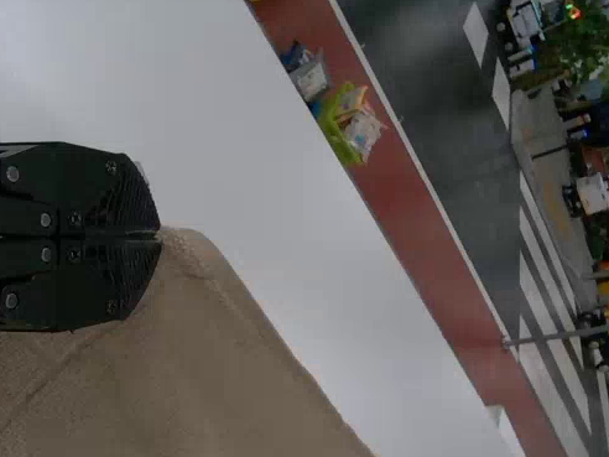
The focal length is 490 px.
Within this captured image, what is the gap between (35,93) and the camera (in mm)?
261

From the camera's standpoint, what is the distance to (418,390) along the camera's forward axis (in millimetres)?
505

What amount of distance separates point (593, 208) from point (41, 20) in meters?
9.662

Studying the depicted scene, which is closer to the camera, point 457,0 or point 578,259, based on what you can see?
point 457,0

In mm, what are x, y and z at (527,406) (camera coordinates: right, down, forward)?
(1710, 1366, 3618)

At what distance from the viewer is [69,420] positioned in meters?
0.229

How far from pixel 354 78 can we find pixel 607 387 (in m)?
6.703

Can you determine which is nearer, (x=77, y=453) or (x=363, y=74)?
(x=77, y=453)

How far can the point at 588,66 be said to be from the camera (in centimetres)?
779.4

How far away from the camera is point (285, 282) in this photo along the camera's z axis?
0.384 metres

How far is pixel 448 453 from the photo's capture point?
20.35 inches

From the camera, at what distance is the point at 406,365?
498 millimetres

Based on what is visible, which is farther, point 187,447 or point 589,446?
point 589,446

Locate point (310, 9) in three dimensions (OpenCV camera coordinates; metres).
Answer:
(0.030, -1.137, 2.527)

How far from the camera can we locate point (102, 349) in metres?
0.244

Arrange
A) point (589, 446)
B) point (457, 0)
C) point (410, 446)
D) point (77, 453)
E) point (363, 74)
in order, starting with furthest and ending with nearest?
point (457, 0), point (589, 446), point (363, 74), point (410, 446), point (77, 453)

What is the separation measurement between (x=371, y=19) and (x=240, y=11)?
10.208 feet

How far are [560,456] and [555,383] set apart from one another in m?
0.723

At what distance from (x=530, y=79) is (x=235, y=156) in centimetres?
867.8

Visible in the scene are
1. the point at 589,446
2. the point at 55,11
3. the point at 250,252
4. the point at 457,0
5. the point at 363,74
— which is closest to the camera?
the point at 55,11

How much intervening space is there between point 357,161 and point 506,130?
5.046 metres

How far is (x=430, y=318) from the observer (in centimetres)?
57.5

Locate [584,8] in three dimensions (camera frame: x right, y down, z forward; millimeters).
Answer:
(4983, -3923, 8435)
